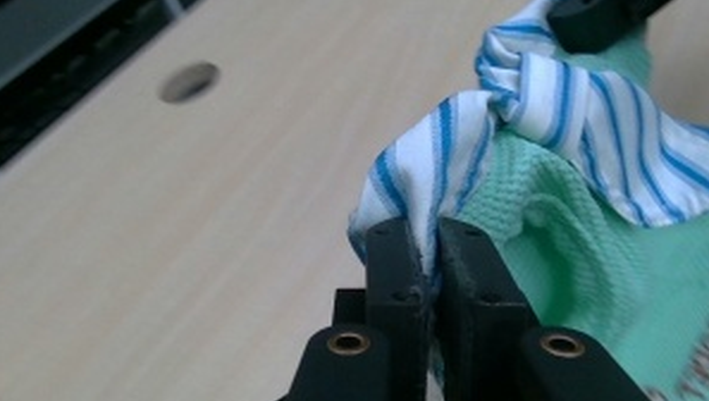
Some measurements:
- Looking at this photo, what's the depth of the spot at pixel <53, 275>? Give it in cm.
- 31.4 centimetres
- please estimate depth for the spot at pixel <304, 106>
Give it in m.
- 0.355 metres
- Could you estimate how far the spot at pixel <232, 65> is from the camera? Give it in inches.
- 16.2 inches
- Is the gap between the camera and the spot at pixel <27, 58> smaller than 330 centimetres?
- Yes
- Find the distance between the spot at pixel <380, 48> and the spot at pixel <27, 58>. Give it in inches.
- 60.2 inches
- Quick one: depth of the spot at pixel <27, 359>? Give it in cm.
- 27.8 centimetres
